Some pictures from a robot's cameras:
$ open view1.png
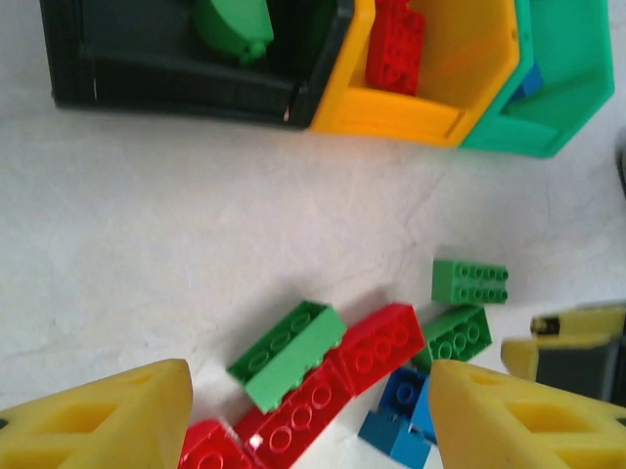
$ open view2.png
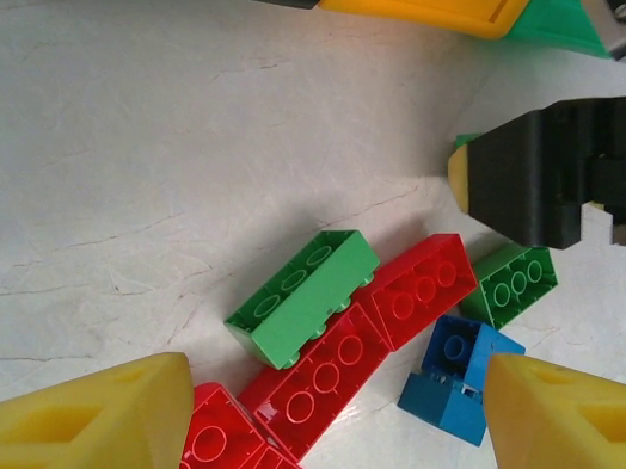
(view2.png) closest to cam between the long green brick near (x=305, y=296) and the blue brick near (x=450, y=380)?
long green brick

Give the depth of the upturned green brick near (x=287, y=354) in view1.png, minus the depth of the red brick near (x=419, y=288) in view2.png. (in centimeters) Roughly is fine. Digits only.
-4

